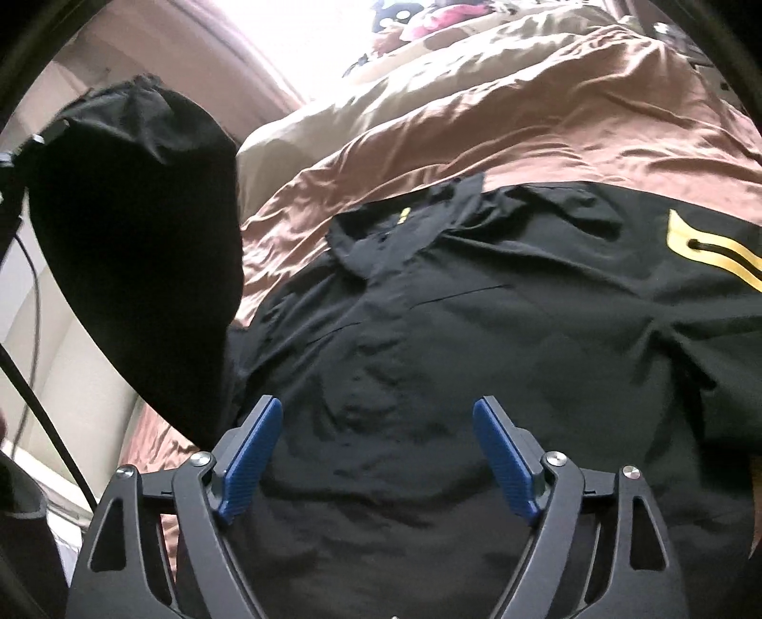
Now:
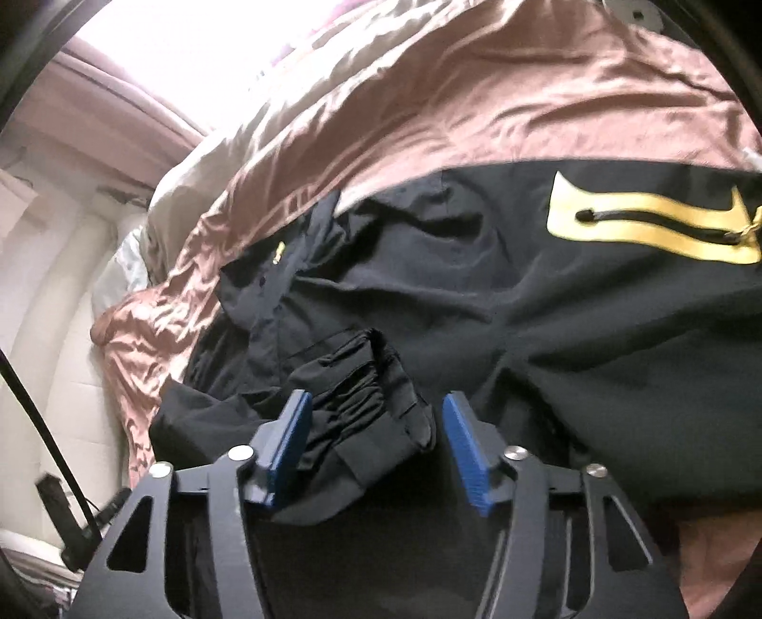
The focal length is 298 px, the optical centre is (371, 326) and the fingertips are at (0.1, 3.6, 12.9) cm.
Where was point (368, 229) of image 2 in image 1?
[520, 210]
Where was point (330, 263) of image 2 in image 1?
[484, 229]
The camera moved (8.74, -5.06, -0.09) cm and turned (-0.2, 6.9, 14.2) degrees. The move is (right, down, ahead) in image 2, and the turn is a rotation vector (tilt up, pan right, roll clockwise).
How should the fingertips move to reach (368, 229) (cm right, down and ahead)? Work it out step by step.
Match in image 1: (520, 210)
Lens distortion: too large to triangulate
Estimated depth ≈ 29.0 cm
Right of the camera ≈ -0.3 cm
Down from the camera ≈ -9.8 cm
From the fingertips = (right, down, depth) - fingertips = (-0.3, -9.8, 29.0) - (0.1, 3.6, 12.9) = (-0.4, -13.4, 16.1) cm
Would closing now pinch that exact spot? no
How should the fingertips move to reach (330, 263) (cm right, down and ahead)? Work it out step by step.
Match in image 1: (484, 229)
Lens distortion: small
Without the rotation = (484, 229) rotated by (0.2, -6.9, -14.2) degrees = (419, 211)
Shift in x = 419 - 330 = 89 px
Pixels from centre = 419 - 371 = 48 px
Depth = (focal length * move right - pixels from centre * move ahead) / shift = (298 * 8.74 - 48 * (-0.09)) / 89 = (2604.52 - (-4.32)) / 89 = 2608.84 / 89 = 29.3 cm
Right of the camera ≈ -4.1 cm
Down from the camera ≈ -6.3 cm
From the fingertips = (right, down, depth) - fingertips = (-4.1, -6.3, 29.3) - (0.1, 3.6, 12.9) = (-4.2, -9.9, 16.4) cm
Would closing now pinch that exact spot? no
